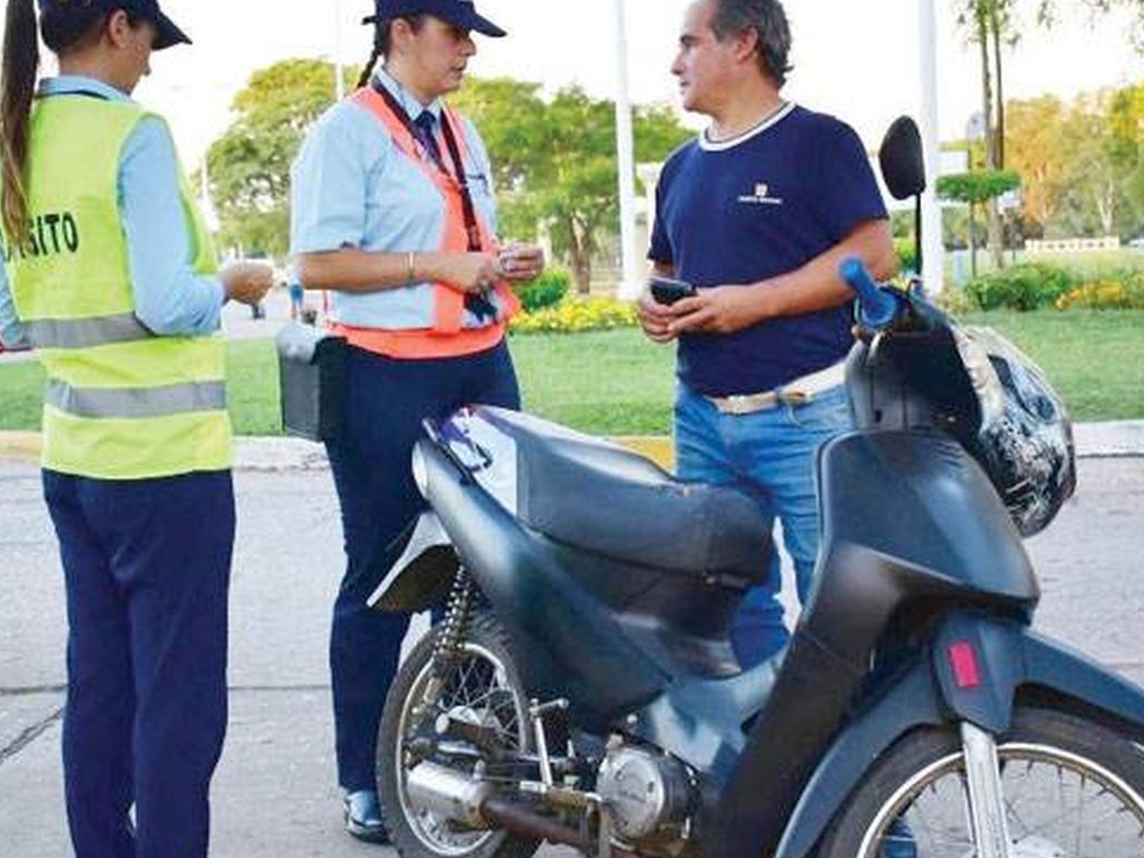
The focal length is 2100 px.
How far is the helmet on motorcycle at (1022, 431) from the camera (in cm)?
336.7
